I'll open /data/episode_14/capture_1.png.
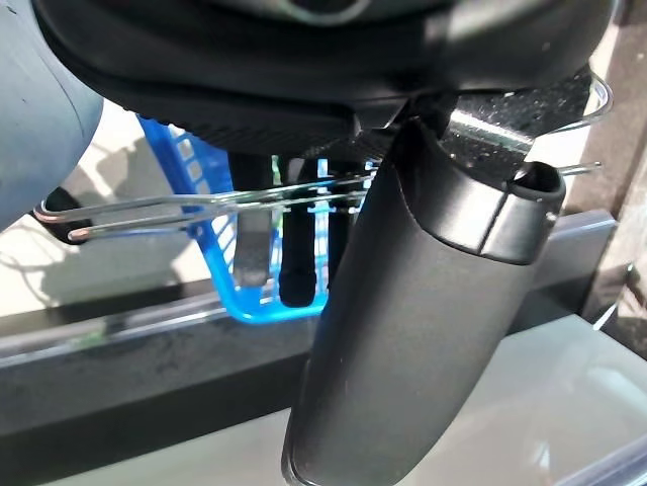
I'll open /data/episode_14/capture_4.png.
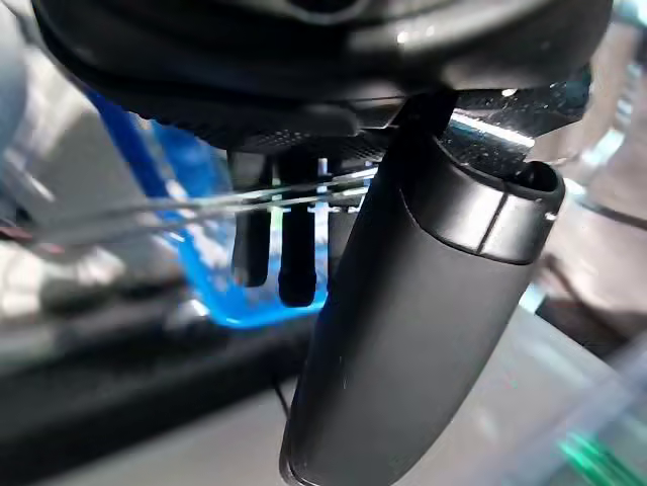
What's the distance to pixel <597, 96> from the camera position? roughly 836 millimetres
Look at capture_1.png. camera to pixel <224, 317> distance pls roughly 581 millimetres
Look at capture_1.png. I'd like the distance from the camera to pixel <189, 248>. roughly 634 millimetres
